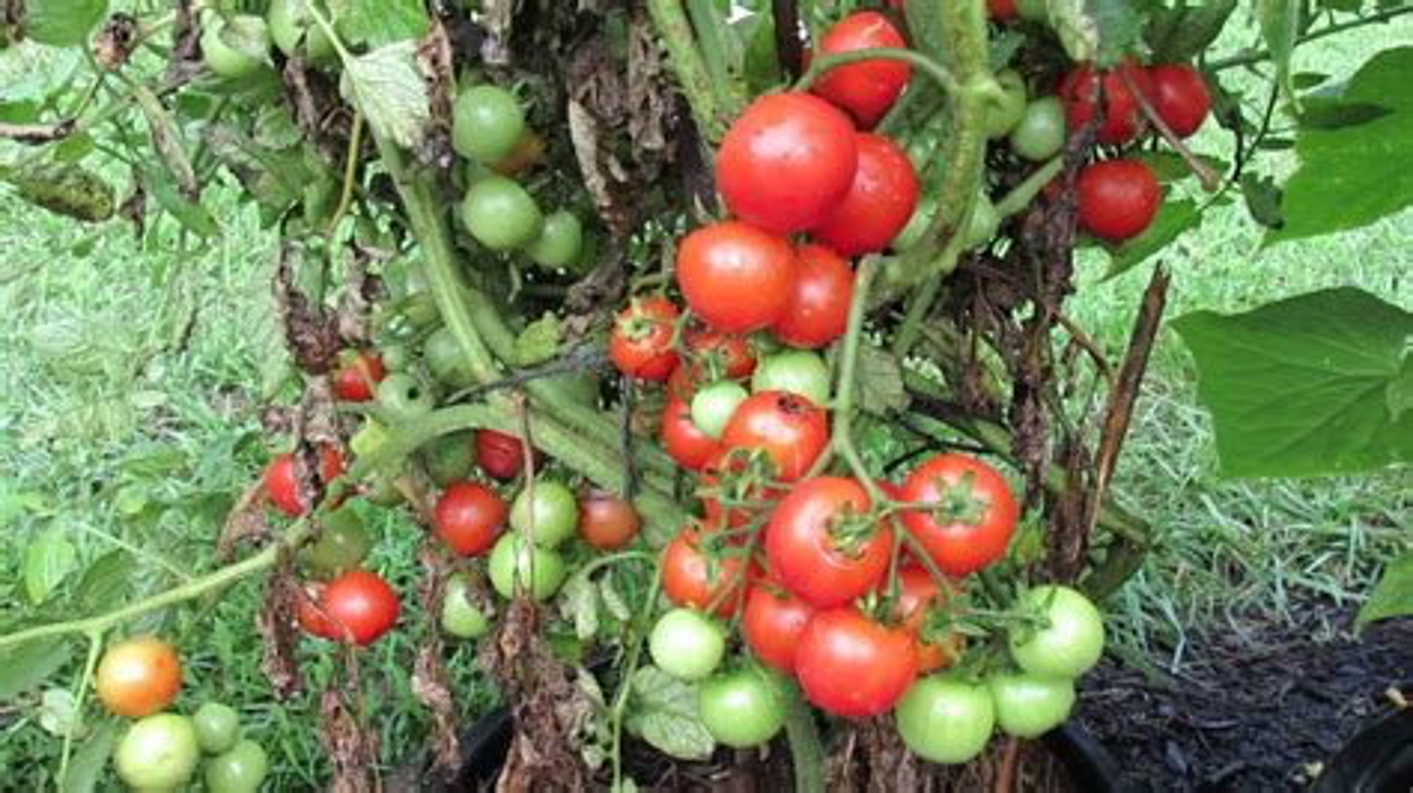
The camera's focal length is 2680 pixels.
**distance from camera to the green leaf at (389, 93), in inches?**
28.5 in

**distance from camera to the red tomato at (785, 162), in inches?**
26.0 in

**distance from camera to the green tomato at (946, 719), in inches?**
28.0 in

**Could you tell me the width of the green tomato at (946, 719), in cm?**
2.6 cm

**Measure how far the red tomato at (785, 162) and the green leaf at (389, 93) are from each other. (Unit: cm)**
12.5 cm

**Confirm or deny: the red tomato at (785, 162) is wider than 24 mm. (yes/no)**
Yes

